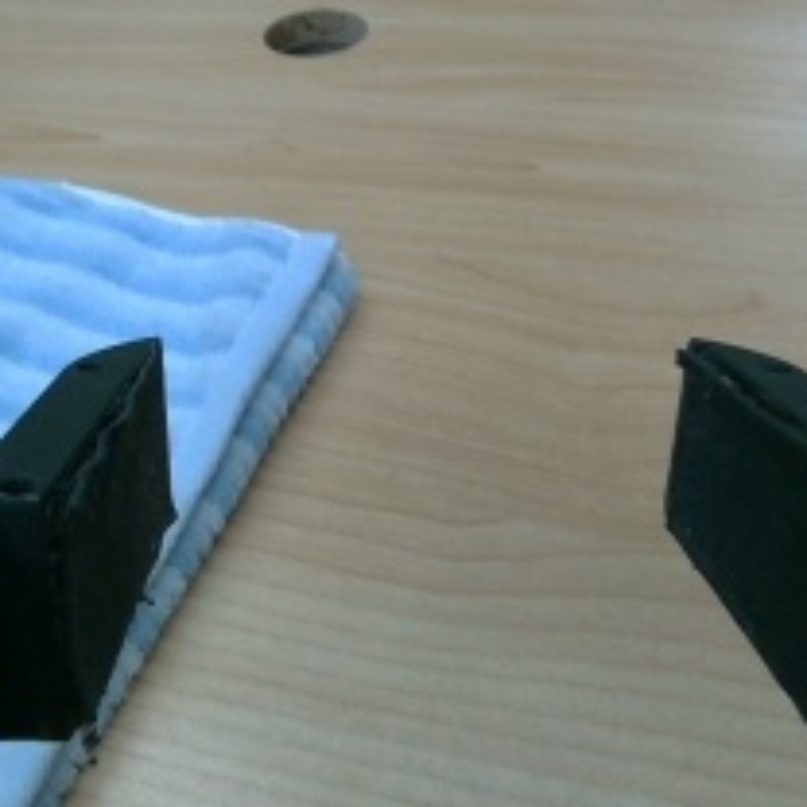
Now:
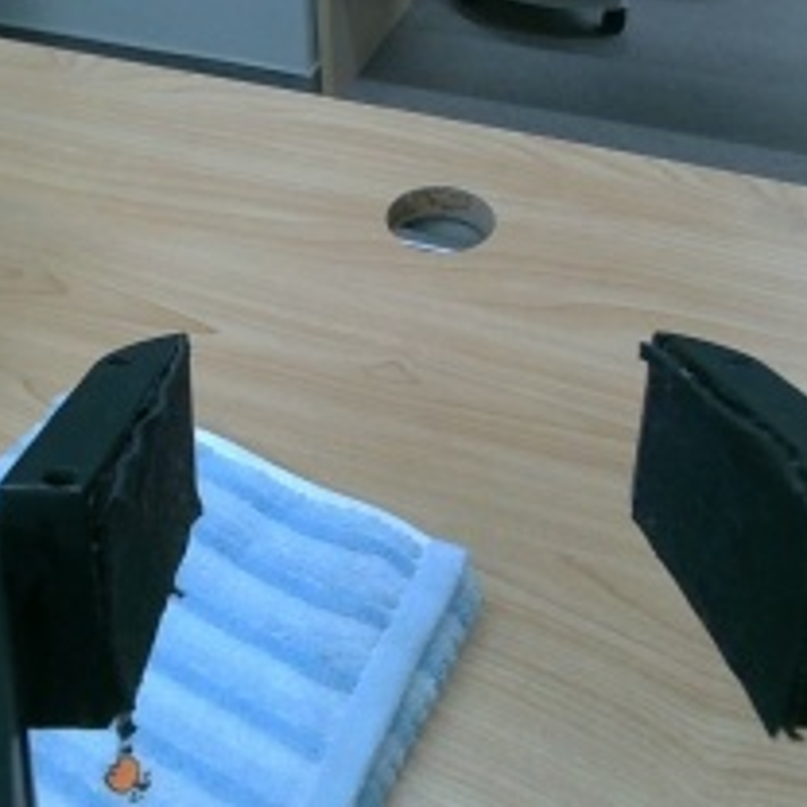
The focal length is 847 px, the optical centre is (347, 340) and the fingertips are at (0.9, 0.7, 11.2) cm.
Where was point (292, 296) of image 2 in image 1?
[175, 104]
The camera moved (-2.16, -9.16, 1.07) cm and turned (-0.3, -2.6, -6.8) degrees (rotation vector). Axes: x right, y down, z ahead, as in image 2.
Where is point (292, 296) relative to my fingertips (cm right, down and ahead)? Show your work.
In image 1: (175, 104)
Lens distortion: small
With the camera's turn undone = (175, 104) rotated by (0.3, 2.6, 6.8) degrees = (243, 85)
Disparity in y = 85 − 296 = -211 px
Pixels from centre = 85 − 340 = -255 px
Depth = (focal length × move down − pixels from centre × move ahead) / disparity = (847 × (-9.16) − (-255) × 1.07) / (-211) = (-7758.52 − (-272.85)) / (-211) = -7485.67 / (-211) = 35.5 cm
Right of the camera = (x − centre x) × depth / focal length = (292 − 347) × 35.5 / 847 = -2.3 cm
Down from the camera = (y − centre y) × depth / focal length = (296 − 340) × 35.5 / 847 = -1.8 cm
Offset = (right, down, depth) − fingertips = (-2.3, -1.8, 35.5) − (0.9, 0.7, 11.2) = (-3.2, -2.5, 24.3) cm
Would closing now pinch that exact spot? no
